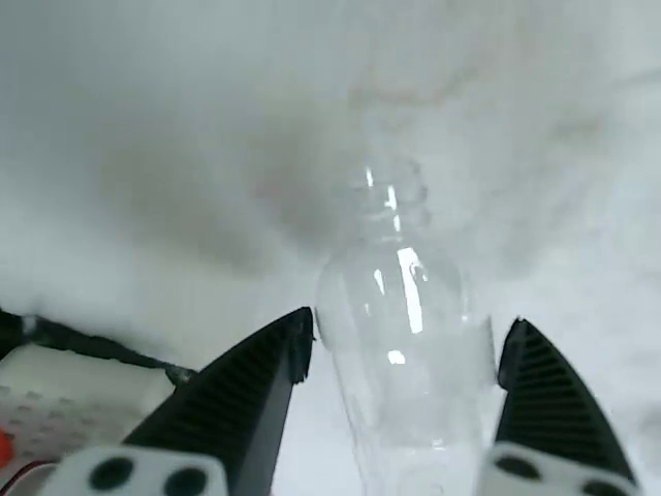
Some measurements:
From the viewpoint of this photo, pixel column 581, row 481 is 7 centimeters away.
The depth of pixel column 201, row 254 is 14 centimeters.
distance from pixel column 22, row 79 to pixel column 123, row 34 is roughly 3 centimeters
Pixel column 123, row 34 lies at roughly 11 centimeters from the camera.
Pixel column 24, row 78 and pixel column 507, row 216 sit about 13 centimeters from each other.
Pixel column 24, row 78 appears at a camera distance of 12 centimeters.
